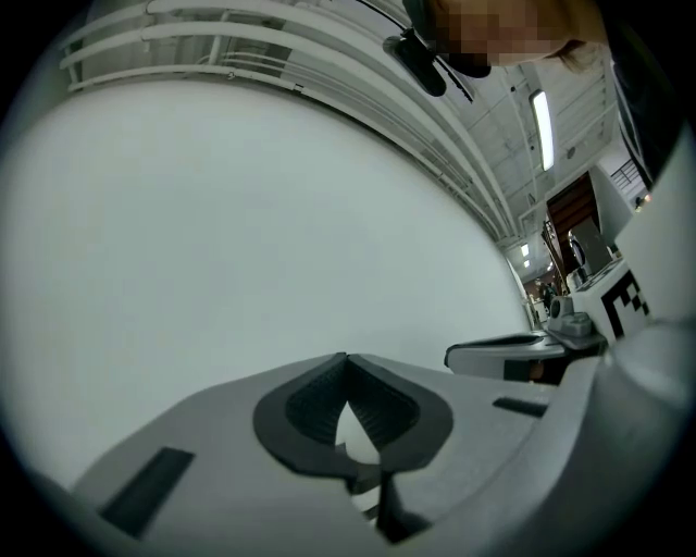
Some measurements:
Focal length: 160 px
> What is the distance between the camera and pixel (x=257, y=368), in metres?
0.177 m
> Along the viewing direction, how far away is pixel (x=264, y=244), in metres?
0.258 m
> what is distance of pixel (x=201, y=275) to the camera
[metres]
0.185 m
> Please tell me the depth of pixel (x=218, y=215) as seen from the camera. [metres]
0.232 m
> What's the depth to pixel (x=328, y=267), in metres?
0.306 m
